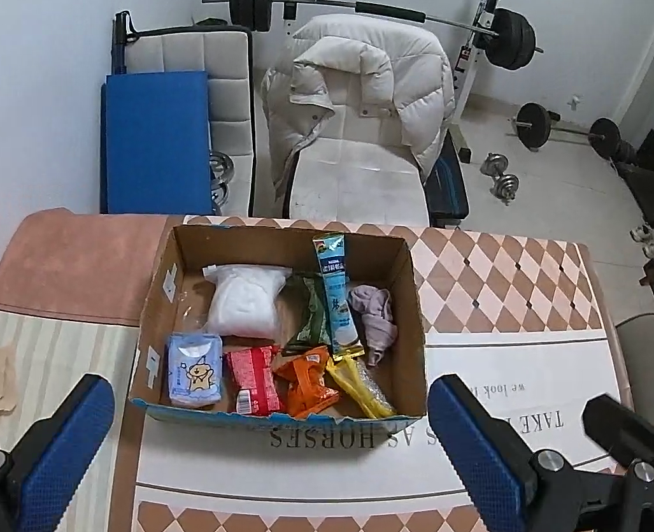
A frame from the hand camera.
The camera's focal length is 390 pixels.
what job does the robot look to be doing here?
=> packing or unpacking a box of items
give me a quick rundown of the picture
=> Two blue-padded gripper parts flank a cardboard box of colorful packets on a patterned table, with a jacket-draped chair and barbells behind.
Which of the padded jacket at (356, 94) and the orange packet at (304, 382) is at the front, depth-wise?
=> I'd say the orange packet.
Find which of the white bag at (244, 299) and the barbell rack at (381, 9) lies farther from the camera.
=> I'd go with the barbell rack.
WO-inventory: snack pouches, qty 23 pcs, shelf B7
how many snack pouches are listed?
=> 23 pcs
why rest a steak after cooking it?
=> Resting lets the juices settle so less runs out when you cut it.
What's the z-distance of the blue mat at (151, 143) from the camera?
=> 90.4 centimetres.
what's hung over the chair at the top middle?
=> It's a white puffy jacket.
